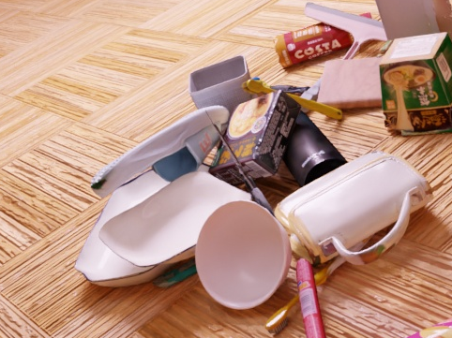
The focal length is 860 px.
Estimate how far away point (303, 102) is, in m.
1.20
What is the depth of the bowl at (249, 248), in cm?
96.1
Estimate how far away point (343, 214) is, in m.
0.93
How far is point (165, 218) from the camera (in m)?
1.03
